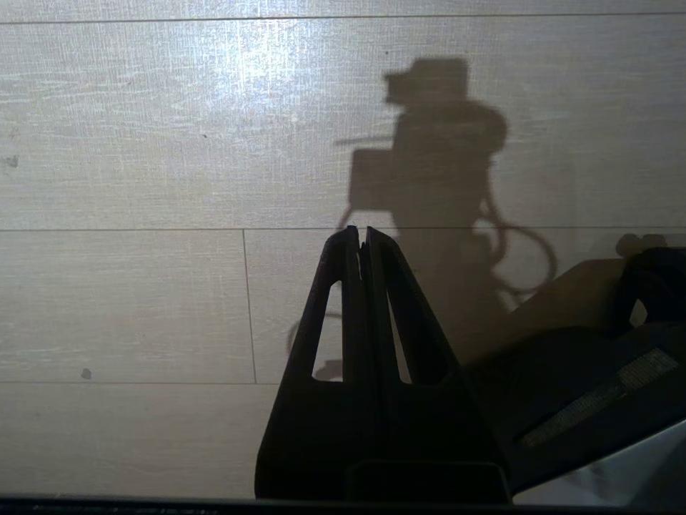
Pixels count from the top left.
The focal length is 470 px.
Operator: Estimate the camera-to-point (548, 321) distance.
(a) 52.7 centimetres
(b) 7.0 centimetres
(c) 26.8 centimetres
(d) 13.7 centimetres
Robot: (a)
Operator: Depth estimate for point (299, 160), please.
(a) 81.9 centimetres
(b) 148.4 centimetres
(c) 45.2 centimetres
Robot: (c)
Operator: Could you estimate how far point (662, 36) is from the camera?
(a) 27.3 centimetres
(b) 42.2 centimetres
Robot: (b)
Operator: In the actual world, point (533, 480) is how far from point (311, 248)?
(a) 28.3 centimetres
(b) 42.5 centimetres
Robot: (a)
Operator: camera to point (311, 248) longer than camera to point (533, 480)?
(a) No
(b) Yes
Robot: (b)
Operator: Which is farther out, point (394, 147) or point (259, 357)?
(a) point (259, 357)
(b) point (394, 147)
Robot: (a)
